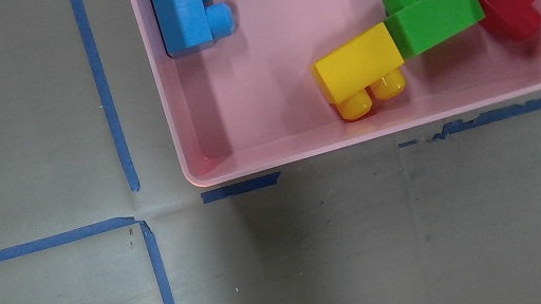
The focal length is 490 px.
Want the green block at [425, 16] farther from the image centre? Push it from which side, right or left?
left
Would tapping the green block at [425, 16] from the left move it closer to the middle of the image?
no
